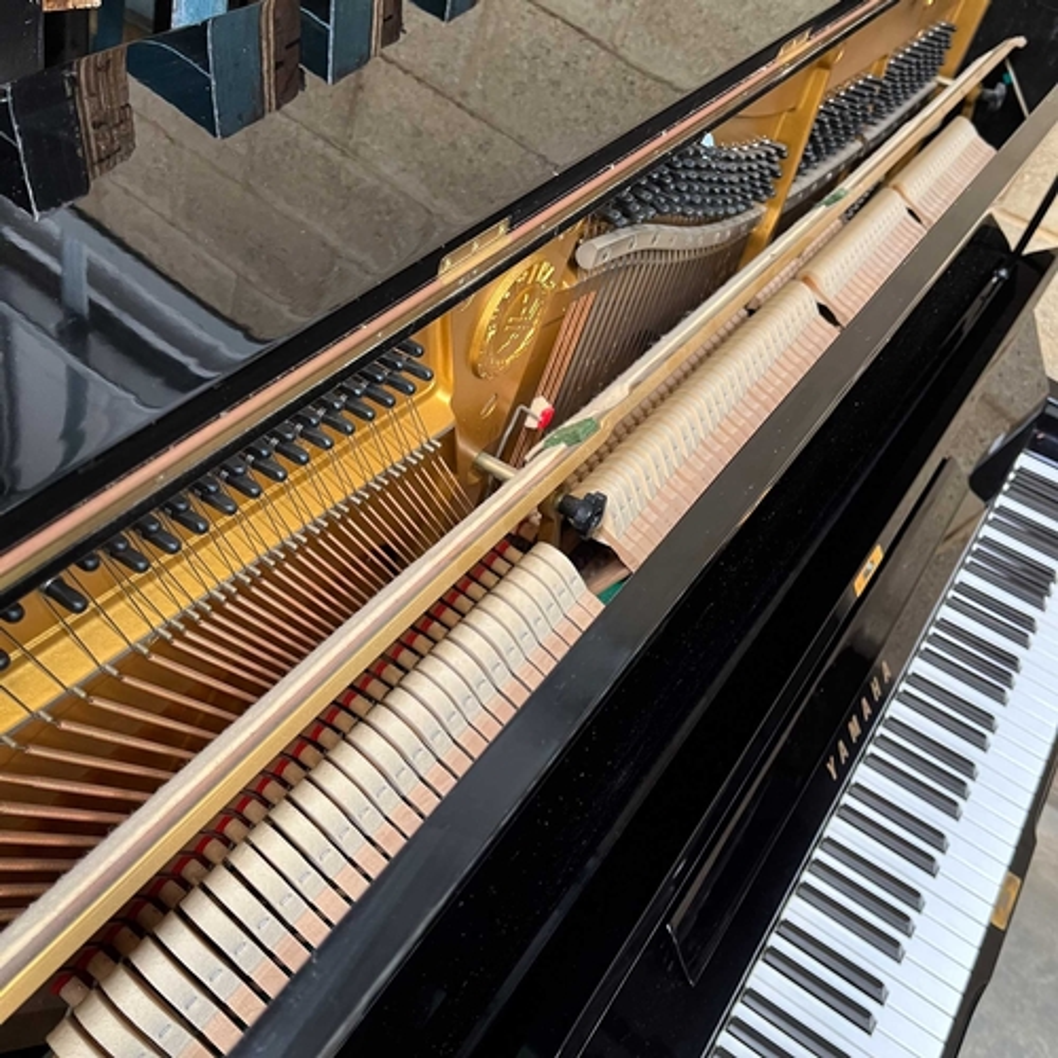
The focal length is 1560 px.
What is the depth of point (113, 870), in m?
0.721
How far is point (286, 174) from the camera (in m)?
0.805
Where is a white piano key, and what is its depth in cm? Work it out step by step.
Position in the image: (908, 970)
Opposite edges: (786, 910), (963, 991)
Size in the image = √((963 − 786)² + (991 − 910)²) = 195 px
True size ≈ 13.7 cm
Distance from the camera = focal length × true size ÷ size in the image = 1560 × 13.7 ÷ 195 = 109.6 cm
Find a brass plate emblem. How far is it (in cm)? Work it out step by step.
Position in the image: (511, 320)
Opposite edges: (479, 377), (546, 263)
Size in the image = √((546 − 479)² + (377 − 263)²) = 132 px
True size ≈ 8.5 cm
Distance from the camera = focal length × true size ÷ size in the image = 1560 × 8.5 ÷ 132 = 100.5 cm
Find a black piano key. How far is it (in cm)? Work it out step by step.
Position in the image: (822, 989)
Opposite edges: (764, 953), (874, 1025)
Size in the image = √((874 − 764)² + (1025 − 953)²) = 131 px
True size ≈ 9.0 cm
Distance from the camera = focal length × true size ÷ size in the image = 1560 × 9.0 ÷ 131 = 107.2 cm
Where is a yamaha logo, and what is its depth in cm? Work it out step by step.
Position in the image: (860, 720)
Opposite edges: (832, 777), (887, 663)
Size in the image = √((887 − 832)² + (777 − 663)²) = 127 px
True size ≈ 9.2 cm
Distance from the camera = focal length × true size ÷ size in the image = 1560 × 9.2 ÷ 127 = 113.0 cm
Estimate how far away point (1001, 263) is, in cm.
146.5
